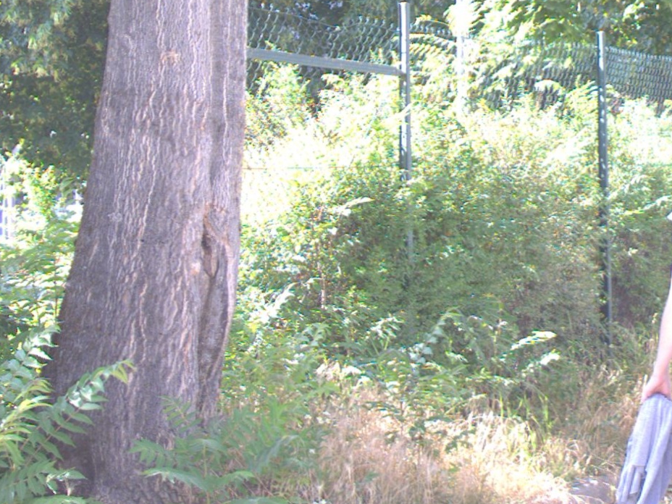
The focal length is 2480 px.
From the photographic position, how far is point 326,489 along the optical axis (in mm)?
8461

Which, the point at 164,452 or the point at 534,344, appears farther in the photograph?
the point at 534,344

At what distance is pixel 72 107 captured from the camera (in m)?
23.6

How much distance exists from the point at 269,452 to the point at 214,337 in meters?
0.42

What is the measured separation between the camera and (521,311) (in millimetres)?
11658

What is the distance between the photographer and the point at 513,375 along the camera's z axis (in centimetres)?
1075

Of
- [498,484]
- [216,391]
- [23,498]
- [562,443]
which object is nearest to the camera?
[23,498]

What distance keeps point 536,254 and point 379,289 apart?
1.49 m

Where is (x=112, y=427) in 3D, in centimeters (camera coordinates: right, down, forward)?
(-73, 57, 816)

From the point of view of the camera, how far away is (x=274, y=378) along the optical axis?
9.23 meters

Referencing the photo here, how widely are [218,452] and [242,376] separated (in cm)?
188

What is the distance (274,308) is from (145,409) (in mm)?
2161

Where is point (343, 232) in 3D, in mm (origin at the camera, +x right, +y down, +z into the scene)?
(31, -80, 10508)

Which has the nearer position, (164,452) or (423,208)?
(164,452)

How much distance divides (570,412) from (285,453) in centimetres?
405

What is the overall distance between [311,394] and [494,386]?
228 centimetres

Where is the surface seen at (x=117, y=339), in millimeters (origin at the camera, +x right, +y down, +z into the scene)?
(-721, 288, 8221)

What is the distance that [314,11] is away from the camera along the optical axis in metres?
26.0

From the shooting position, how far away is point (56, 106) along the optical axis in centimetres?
2331

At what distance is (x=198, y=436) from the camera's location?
26.3 ft

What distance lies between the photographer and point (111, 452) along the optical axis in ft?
26.7

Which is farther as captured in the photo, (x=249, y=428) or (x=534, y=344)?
(x=534, y=344)

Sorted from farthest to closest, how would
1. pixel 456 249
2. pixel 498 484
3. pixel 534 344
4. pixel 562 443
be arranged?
pixel 534 344, pixel 456 249, pixel 562 443, pixel 498 484
